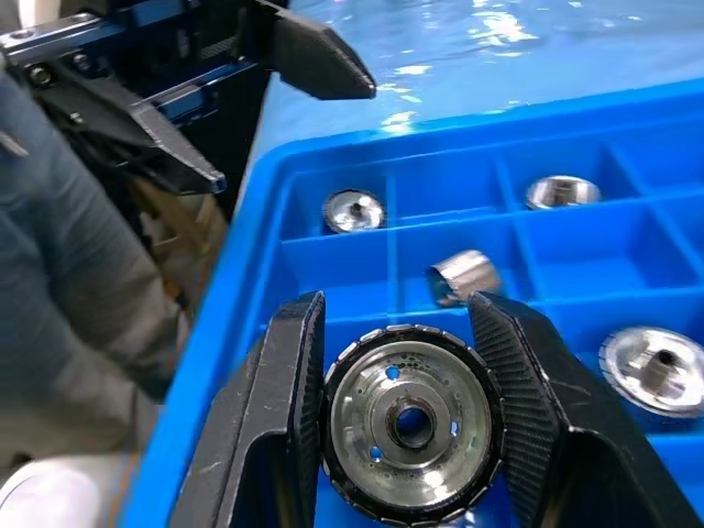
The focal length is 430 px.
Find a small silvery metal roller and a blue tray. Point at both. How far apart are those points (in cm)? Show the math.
Small silvery metal roller: at (468, 272), depth ≈ 17.7 cm
Blue tray: at (612, 264), depth ≈ 18.5 cm
Gap in the image plane ≈ 6.6 cm
Depth gap = 18.5 − 17.7 = 0.8 cm
Straight-line distance = √(gap in the image plane² + depth gap²) = √(6.6² + 0.8²) = 6.6 cm
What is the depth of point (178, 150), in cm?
11.8
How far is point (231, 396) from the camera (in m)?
0.065
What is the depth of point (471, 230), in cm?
18.5
